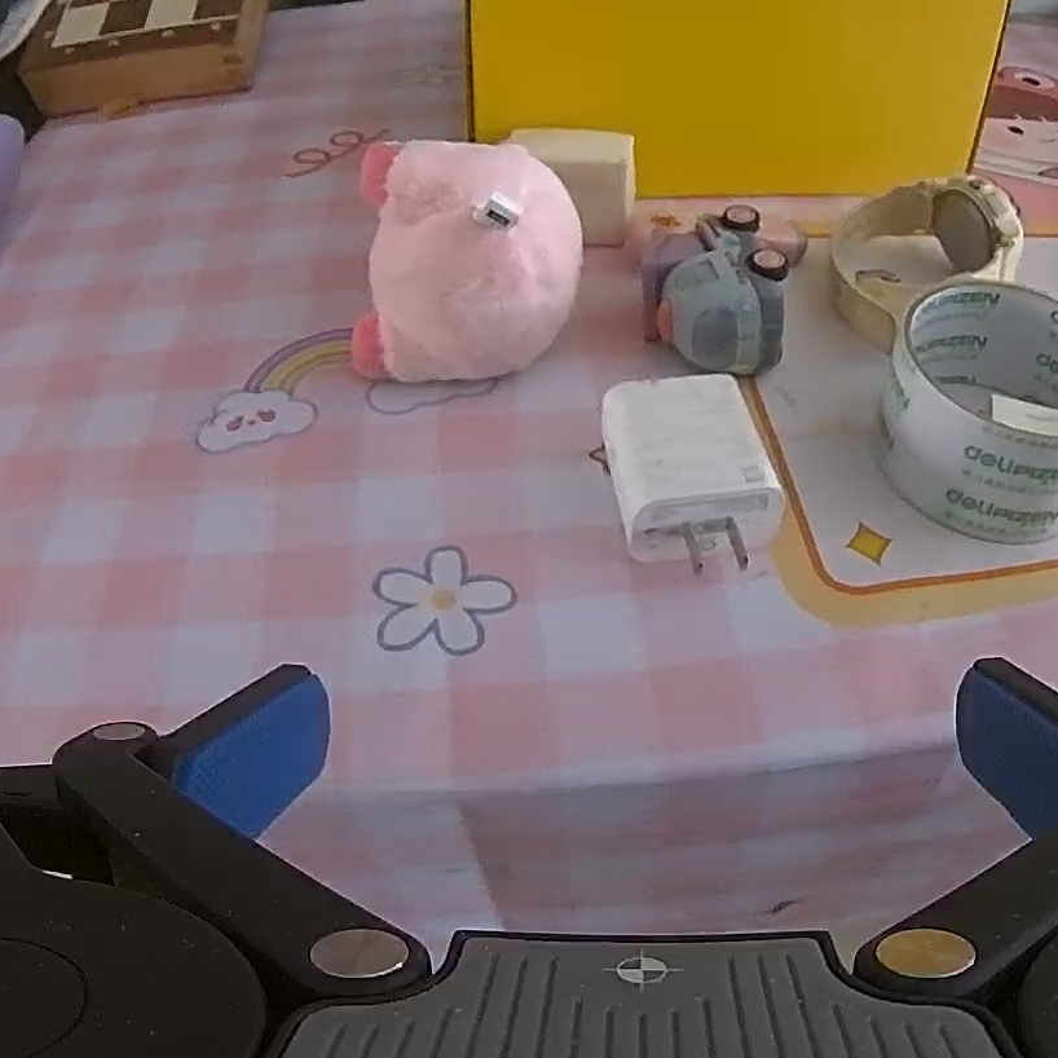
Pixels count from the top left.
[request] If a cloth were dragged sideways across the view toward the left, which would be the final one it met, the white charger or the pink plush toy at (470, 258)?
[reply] the pink plush toy
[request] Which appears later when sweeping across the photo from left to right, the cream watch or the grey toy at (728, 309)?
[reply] the cream watch
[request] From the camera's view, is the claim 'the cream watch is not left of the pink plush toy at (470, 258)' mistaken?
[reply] no
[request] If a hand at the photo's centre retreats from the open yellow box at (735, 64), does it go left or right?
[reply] left
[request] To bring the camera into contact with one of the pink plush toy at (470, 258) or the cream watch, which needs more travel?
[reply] the cream watch
